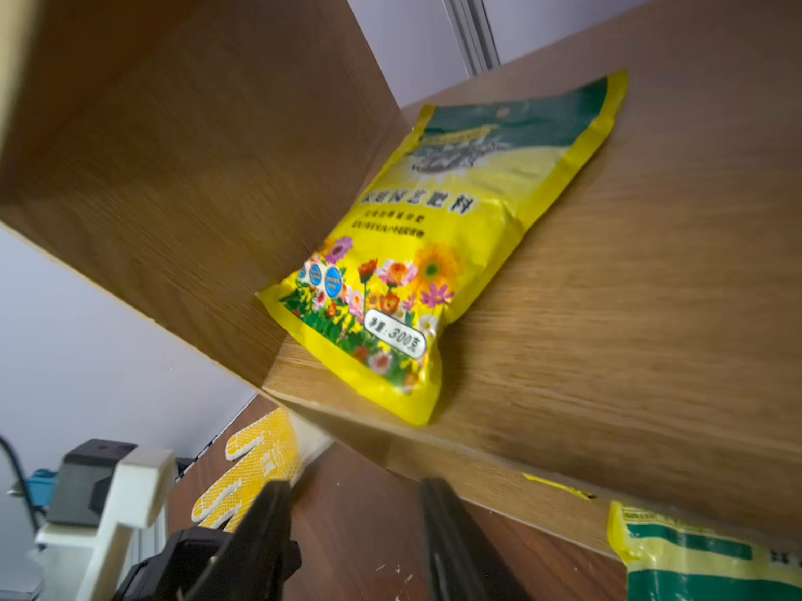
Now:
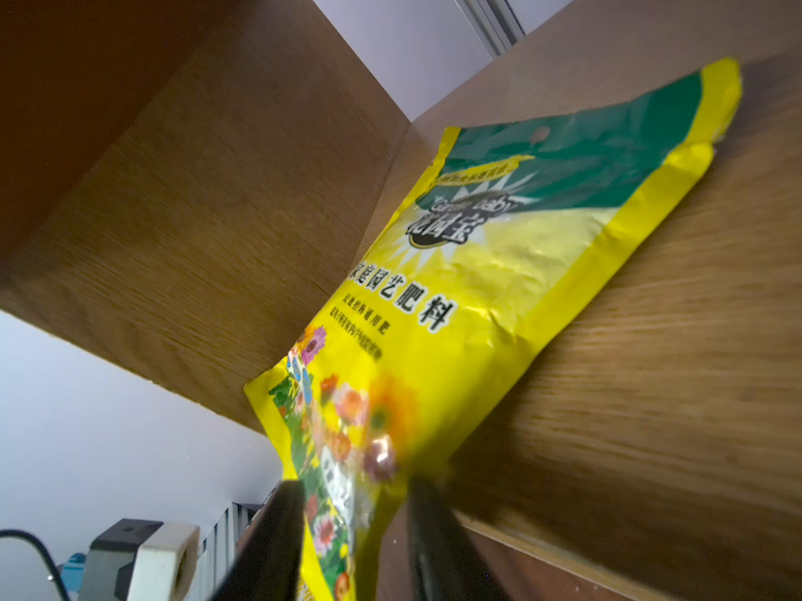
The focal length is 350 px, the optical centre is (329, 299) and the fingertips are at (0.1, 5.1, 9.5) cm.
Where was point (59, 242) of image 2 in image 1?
[71, 164]
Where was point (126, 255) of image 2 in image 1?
[137, 190]
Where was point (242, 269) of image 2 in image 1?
[243, 223]
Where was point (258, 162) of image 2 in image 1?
[266, 118]
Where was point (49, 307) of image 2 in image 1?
[56, 231]
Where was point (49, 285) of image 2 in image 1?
[58, 208]
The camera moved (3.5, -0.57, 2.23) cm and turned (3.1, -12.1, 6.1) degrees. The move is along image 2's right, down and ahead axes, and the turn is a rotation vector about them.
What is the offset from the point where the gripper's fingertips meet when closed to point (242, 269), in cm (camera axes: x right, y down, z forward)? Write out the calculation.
Same point in image 1: (243, 223)
Lens distortion: small
With the camera's turn undone = (243, 223) rotated by (-3.1, 12.1, -6.1) degrees = (313, 250)
Disparity in x = 313 - 242 = 71 px
Pixels from centre = 313 - 329 = -16 px
Depth = (focal length * move right - pixels from centre * move ahead) / disparity = (350 * 3.5 - (-16) * 2.23) / 71 = (1225 - (-35.68)) / 71 = 1260.68 / 71 = 17.8 cm
Right of the camera = (x - centre x) * depth / focal length = (242 - 329) * 17.8 / 350 = -4.4 cm
Down from the camera = (y - centre y) * depth / focal length = (269 - 299) * 17.8 / 350 = -1.5 cm
Offset = (right, down, depth) - fingertips = (-4.4, -1.5, 17.8) - (0.1, 5.1, 9.5) = (-4.5, -6.6, 8.3) cm
Between the fingers? no
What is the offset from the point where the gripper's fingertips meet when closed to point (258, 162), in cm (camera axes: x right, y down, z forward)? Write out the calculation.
Same point in image 1: (266, 118)
Lens distortion: small
With the camera's turn undone = (266, 118) rotated by (-3.1, 12.1, -6.1) degrees = (324, 148)
Disparity in x = 324 - 258 = 66 px
Pixels from centre = 324 - 329 = -5 px
Depth = (focal length * move right - pixels from centre * move ahead) / disparity = (350 * 3.5 - (-5) * 2.23) / 66 = (1225 - (-11.15)) / 66 = 1236.15 / 66 = 18.7 cm
Right of the camera ~ -3.8 cm
Down from the camera ~ -6.8 cm
Offset = (right, down, depth) - fingertips = (-3.8, -6.8, 18.7) - (0.1, 5.1, 9.5) = (-3.9, -11.9, 9.2) cm
Between the fingers? no
